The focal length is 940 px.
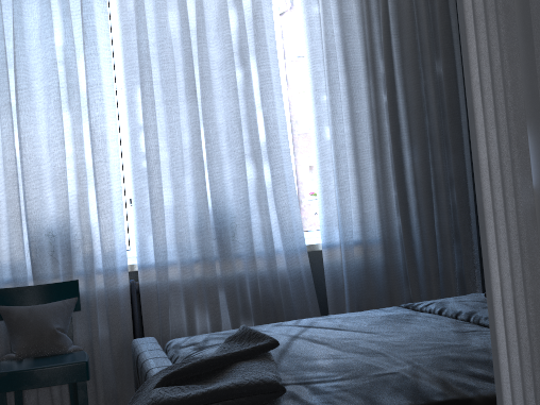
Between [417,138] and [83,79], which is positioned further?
[417,138]

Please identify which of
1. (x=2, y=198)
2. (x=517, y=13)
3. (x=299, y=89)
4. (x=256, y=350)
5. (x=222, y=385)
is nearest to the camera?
(x=517, y=13)

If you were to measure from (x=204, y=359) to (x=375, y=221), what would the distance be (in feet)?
8.49

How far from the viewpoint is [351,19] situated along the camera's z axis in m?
5.25

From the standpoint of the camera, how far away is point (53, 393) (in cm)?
491

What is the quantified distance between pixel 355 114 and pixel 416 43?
21.8 inches

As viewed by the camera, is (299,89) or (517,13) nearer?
(517,13)

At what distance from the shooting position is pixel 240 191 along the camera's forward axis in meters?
5.10

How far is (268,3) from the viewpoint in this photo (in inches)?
205

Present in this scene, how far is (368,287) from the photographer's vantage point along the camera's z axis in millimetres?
5286

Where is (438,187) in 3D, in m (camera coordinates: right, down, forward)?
(0.97, -0.09, 5.37)

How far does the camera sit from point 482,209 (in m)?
1.58

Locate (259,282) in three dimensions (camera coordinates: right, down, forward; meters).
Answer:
(-0.05, 0.43, 5.13)

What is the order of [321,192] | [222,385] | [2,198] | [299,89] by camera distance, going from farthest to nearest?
[299,89], [321,192], [2,198], [222,385]

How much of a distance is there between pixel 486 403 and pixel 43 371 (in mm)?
2388

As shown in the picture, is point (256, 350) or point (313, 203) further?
point (313, 203)

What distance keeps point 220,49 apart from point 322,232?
1155 mm

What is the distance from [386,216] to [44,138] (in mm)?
1901

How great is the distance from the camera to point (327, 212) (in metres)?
5.24

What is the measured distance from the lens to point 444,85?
5.36m

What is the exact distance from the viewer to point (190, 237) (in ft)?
16.7

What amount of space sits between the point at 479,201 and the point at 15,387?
3.19 m

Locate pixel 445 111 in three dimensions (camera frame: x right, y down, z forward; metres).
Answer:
(1.02, -0.53, 5.41)
